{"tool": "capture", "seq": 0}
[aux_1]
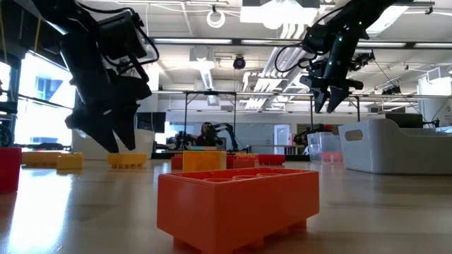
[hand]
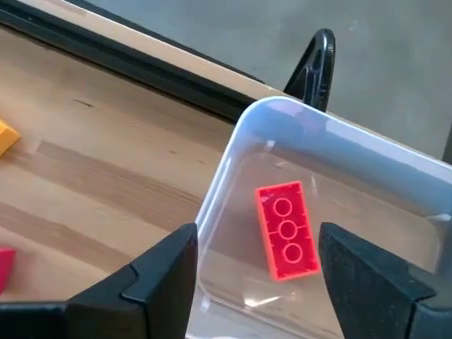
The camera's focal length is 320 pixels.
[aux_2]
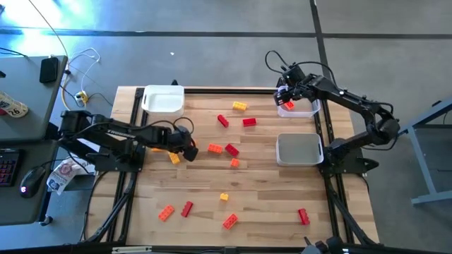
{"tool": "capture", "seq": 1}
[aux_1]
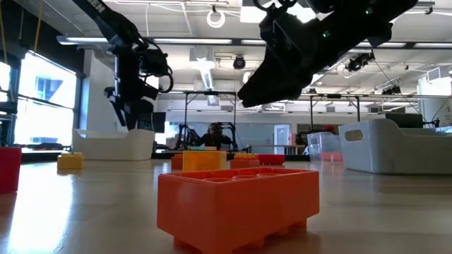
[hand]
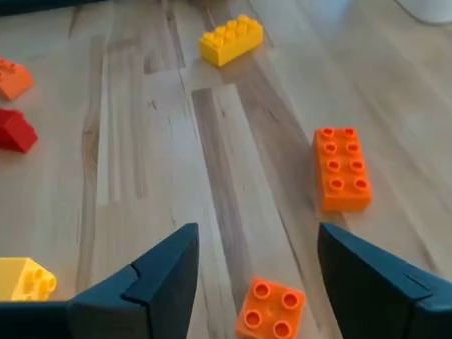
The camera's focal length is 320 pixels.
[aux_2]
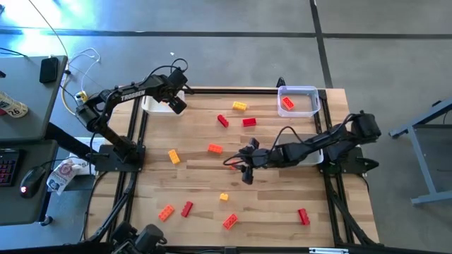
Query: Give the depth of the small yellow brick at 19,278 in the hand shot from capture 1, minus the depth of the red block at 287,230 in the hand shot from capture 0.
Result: -4.9 centimetres
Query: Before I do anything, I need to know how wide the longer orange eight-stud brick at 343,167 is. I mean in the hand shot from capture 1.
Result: 3.3 centimetres
